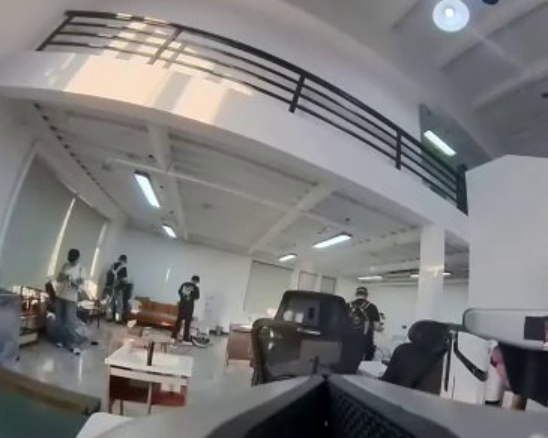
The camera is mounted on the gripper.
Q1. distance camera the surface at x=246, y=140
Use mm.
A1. I'd say 2064mm.

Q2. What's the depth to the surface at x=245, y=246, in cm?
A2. Close to 541.0cm.

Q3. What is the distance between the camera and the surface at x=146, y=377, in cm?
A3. It's about 132.4cm away.

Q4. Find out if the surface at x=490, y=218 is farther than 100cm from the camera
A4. yes

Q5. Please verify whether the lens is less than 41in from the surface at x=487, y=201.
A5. no

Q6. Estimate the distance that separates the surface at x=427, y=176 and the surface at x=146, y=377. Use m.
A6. Close to 4.284m.

